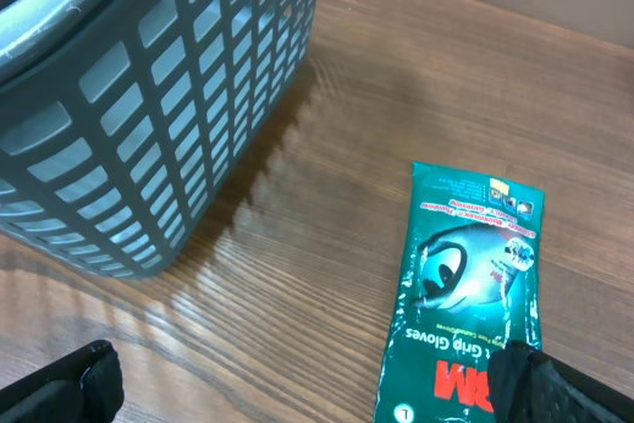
The planar move that aligns the end effector with the basket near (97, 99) is 3.5 inches left and 1.8 inches up.
The basket has a depth from the camera of 6.4 inches.
The teal packet is at a depth of 13.9 inches.
